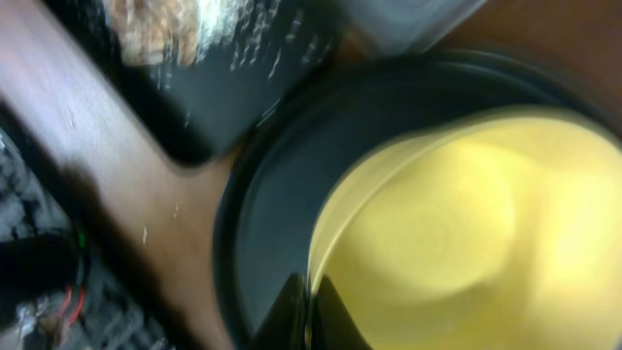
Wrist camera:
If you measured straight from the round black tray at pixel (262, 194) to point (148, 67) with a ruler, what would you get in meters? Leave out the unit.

0.166

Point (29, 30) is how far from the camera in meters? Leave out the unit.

0.326

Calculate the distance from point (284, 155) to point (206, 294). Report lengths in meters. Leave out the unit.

0.153

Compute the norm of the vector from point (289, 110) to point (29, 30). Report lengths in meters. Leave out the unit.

0.291

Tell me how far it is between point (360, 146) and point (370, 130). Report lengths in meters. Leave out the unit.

0.017

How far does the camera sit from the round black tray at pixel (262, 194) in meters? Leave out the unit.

0.293

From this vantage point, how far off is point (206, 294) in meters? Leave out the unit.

0.302

